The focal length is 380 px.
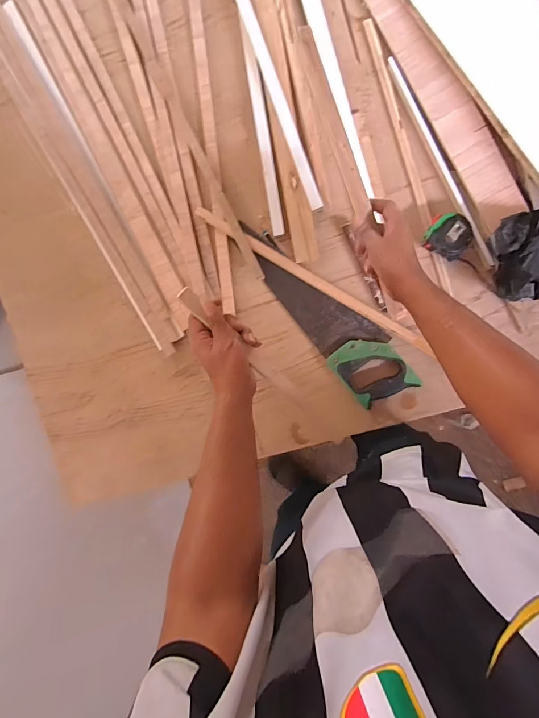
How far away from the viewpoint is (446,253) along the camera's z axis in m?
0.650

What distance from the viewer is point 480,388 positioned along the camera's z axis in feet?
1.376

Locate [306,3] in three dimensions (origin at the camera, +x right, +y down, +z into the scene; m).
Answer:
(0.064, -0.606, 0.642)

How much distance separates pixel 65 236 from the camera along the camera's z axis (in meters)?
0.747

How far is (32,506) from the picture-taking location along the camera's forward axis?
53.00 inches

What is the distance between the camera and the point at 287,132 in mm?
659

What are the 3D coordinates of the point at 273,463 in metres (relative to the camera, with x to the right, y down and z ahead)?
(0.019, 0.414, 1.504)

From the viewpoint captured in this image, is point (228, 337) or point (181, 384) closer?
point (228, 337)

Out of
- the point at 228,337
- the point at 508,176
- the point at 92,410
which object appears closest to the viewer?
the point at 228,337

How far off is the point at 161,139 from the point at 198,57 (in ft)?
0.518

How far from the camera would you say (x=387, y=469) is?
63.6 cm

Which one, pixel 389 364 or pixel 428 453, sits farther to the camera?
pixel 389 364

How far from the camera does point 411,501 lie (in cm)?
39.1

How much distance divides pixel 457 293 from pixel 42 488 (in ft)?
4.808

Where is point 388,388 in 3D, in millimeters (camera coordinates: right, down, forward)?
(219, 54, 686)

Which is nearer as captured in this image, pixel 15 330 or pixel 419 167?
pixel 419 167

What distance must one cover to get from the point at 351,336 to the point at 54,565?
4.548 ft

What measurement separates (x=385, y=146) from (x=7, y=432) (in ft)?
4.640

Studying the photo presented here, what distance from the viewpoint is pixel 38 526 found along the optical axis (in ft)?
4.414

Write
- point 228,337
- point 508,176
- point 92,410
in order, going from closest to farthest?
point 228,337 → point 508,176 → point 92,410

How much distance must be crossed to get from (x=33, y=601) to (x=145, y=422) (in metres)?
1.052

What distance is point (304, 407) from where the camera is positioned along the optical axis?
2.330 feet

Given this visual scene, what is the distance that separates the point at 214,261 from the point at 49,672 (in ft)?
4.754
